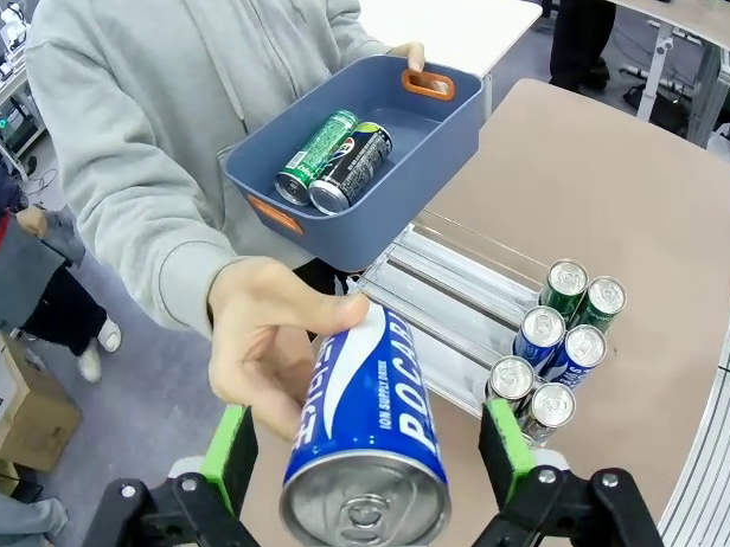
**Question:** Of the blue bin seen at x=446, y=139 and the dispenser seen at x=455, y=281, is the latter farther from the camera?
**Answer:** yes

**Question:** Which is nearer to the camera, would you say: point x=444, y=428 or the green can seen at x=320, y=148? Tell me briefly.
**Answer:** Closer: the green can seen at x=320, y=148

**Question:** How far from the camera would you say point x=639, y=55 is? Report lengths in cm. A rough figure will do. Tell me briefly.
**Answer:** Approximately 237 cm.

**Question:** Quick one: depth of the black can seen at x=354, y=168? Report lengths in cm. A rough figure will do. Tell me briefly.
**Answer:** About 46 cm from the camera.

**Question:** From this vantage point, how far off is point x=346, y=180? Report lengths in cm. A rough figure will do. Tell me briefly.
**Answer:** 45 cm from the camera.

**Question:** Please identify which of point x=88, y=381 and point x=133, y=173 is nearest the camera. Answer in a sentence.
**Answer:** Point x=133, y=173 is nearer.

